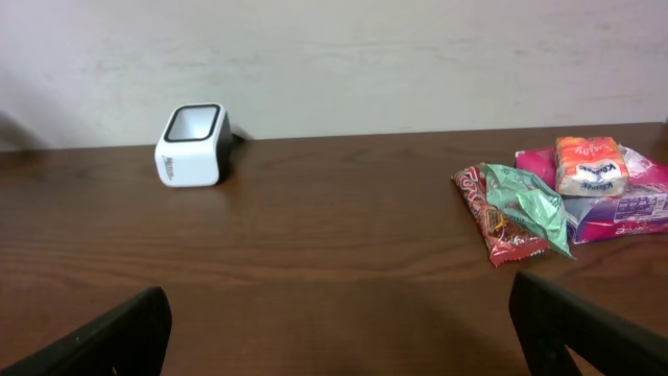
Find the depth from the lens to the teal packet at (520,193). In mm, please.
About 344 millimeters
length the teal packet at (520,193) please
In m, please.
About 0.107 meters
